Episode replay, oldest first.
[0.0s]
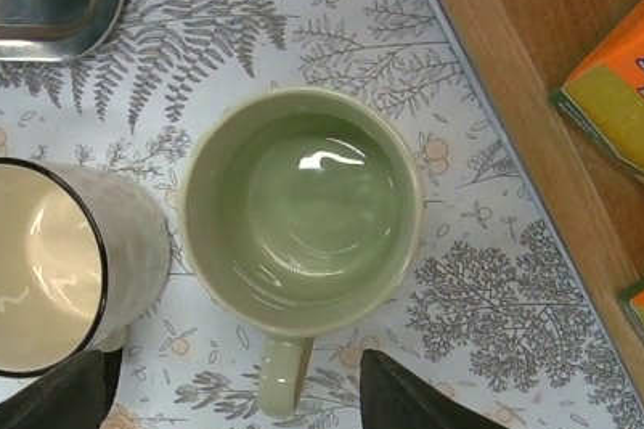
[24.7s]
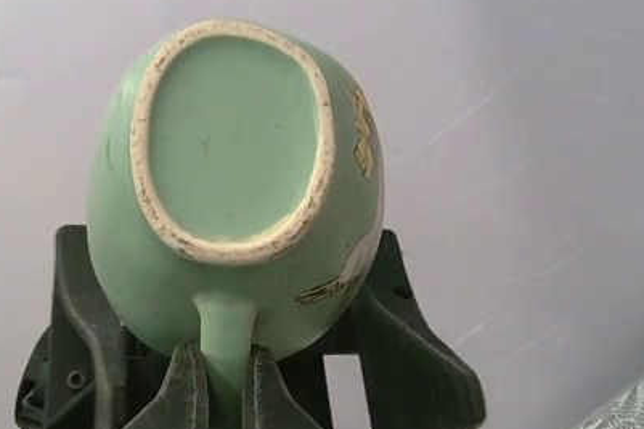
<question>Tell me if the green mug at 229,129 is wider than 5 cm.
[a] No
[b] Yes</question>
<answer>[b]</answer>
